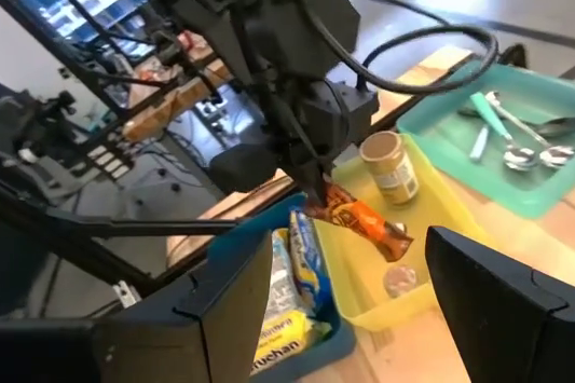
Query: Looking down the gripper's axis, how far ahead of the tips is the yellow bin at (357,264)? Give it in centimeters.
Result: Something like 34.1 centimeters.
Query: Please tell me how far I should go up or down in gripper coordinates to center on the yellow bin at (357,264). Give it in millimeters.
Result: In the gripper's own frame, the vertical correction needed to align with the yellow bin at (357,264) is 230 millimeters down.
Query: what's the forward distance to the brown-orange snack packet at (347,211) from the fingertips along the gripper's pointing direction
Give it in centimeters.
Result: 24.0 centimeters forward.
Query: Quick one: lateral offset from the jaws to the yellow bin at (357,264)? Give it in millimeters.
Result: Just about 39 millimeters to the right.
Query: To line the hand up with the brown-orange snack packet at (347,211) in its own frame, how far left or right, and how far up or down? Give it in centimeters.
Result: It's 1.5 centimeters to the right and 9.9 centimeters down.
